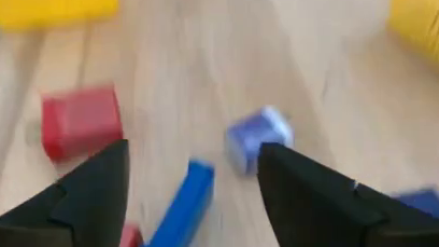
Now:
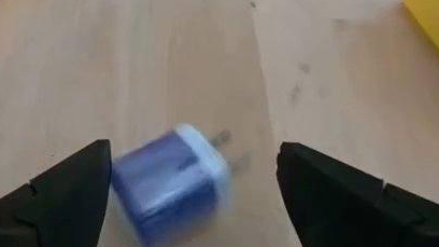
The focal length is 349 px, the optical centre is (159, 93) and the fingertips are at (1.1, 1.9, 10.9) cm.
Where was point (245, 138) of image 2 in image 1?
[301, 116]
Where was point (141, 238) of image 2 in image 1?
[247, 166]
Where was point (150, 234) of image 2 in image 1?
[251, 163]
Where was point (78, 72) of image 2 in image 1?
[194, 91]
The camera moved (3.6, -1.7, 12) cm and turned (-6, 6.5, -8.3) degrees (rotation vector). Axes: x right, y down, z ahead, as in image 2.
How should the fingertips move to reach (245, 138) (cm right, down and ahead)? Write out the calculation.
Match in image 1: (301, 116)
Lens distortion: small
Without the rotation = (301, 116) rotated by (6, -6.5, 8.3) degrees = (254, 96)
Disparity in y = 96 − 138 = -42 px
Pixels from centre = 96 − 93 = 3 px
Depth = (focal length × move down − pixels from centre × move ahead) ÷ disparity = (349 × (-1.7) − 3 × 12) ÷ (-42) = (-593.3 − 36) ÷ (-42) = -629.3 ÷ (-42) = 15.0 cm
Right of the camera = (x − centre x) × depth ÷ focal length = (245 − 159) × 15.0 ÷ 349 = 3.7 cm
Down from the camera = (y − centre y) × depth ÷ focal length = (138 − 93) × 15.0 ÷ 349 = 1.9 cm
Offset = (right, down, depth) − fingertips = (3.7, 1.9, 15.0) − (1.1, 1.9, 10.9) = (2.6, 0.0, 4.1) cm
Between the fingers? no
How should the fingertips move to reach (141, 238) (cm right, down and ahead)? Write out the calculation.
Match in image 1: (247, 166)
Lens distortion: small
Without the rotation = (247, 166) rotated by (6, -6.5, 8.3) degrees = (196, 136)
Disparity in y = 136 − 238 = -102 px
Pixels from centre = 136 − 93 = 43 px
Depth = (focal length × move down − pixels from centre × move ahead) ÷ disparity = (349 × (-1.7) − 43 × 12) ÷ (-102) = (-593.3 − 516) ÷ (-102) = -1109.3 ÷ (-102) = 10.9 cm
Right of the camera = (x − centre x) × depth ÷ focal length = (141 − 159) × 10.9 ÷ 349 = -0.6 cm
Down from the camera = (y − centre y) × depth ÷ focal length = (238 − 93) × 10.9 ÷ 349 = 4.5 cm
Offset = (right, down, depth) − fingertips = (-0.6, 4.5, 10.9) − (1.1, 1.9, 10.9) = (-1.7, 2.6, 0.0) cm
Between the fingers? no
